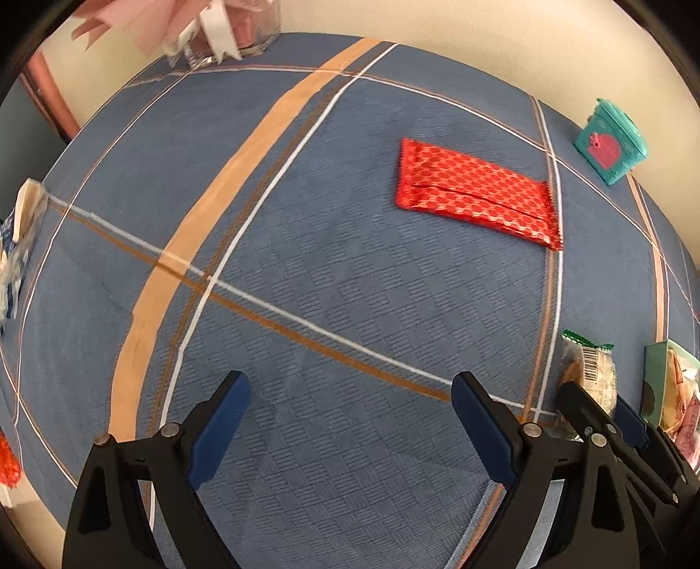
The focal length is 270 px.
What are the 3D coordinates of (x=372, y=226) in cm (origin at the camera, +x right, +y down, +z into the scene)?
(1.3, -4.0, 14.2)

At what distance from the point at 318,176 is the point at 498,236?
0.386 feet

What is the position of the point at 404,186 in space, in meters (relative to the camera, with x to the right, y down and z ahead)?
(0.033, -0.067, 0.147)

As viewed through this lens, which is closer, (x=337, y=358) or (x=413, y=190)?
(x=337, y=358)

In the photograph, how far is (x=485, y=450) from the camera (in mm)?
72

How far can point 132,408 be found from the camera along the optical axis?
0.106 metres

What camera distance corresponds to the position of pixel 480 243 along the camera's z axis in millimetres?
143

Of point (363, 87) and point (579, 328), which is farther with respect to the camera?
point (363, 87)

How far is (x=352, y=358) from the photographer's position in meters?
0.123

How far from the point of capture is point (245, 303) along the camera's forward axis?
127mm

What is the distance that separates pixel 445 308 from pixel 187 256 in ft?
0.474

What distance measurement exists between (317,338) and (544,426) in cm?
14.2

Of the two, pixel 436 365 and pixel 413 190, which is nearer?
pixel 436 365

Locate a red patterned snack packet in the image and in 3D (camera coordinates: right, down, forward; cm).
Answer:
(475, 193), at (7.8, -6.7, 14.4)

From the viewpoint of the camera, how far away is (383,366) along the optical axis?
122 millimetres

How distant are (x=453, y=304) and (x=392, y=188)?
0.250ft

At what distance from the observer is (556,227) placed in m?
0.143

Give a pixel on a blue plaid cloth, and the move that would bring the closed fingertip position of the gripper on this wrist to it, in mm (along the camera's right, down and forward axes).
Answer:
[328,307], offset (-9, -32, -2)

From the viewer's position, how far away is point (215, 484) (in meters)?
0.101
